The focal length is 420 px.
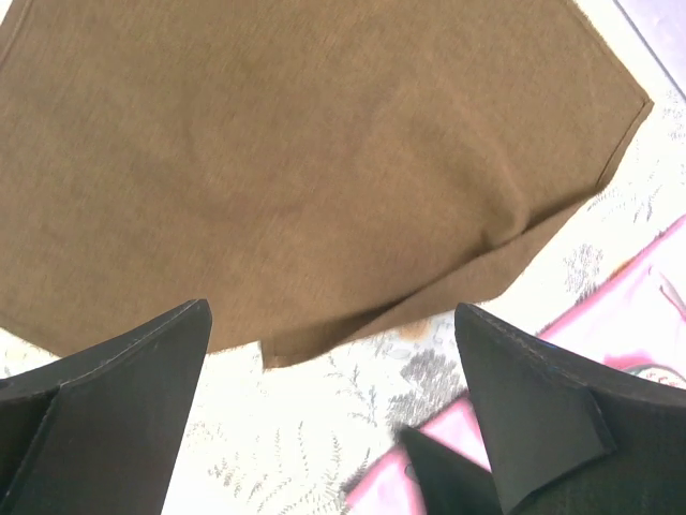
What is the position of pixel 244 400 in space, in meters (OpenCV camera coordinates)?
(-0.073, 0.114, 0.343)

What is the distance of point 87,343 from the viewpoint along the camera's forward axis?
11.95 inches

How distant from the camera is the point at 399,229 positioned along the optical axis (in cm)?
36.2

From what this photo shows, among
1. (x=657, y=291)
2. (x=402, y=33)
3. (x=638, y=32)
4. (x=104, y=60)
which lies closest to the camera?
(x=104, y=60)

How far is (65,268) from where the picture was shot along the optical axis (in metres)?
0.29

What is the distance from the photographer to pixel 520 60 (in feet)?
1.23

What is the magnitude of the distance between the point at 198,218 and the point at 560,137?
0.34m

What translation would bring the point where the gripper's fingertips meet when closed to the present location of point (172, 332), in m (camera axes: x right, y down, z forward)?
(-0.044, 0.002, -0.032)

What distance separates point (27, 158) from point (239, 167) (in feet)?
0.46

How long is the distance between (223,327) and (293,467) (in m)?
0.14

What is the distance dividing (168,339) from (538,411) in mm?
93

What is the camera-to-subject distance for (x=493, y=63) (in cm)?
36.8

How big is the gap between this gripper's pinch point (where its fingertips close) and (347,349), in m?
0.22

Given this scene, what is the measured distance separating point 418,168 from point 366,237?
0.246 ft

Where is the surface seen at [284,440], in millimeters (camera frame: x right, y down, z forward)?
(-43, 153, 357)

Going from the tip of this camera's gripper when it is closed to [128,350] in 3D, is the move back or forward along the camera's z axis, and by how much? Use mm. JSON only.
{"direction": "back", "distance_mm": 53}

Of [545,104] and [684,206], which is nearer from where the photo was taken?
[545,104]

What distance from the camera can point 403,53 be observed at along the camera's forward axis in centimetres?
34.3

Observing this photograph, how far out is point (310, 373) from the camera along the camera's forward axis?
356mm

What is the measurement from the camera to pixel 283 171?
0.33 m

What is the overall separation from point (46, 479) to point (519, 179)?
0.41 meters

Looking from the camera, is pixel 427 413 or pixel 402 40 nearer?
pixel 402 40

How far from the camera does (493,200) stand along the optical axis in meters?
0.38

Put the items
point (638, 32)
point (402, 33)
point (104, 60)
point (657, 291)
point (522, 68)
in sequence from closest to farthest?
point (104, 60), point (402, 33), point (522, 68), point (638, 32), point (657, 291)

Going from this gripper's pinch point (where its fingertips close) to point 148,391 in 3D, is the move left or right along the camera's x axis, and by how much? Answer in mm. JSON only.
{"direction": "left", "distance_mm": 44}

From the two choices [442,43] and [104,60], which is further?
[442,43]

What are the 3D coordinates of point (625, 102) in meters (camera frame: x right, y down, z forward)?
(0.291, -0.159, 0.416)
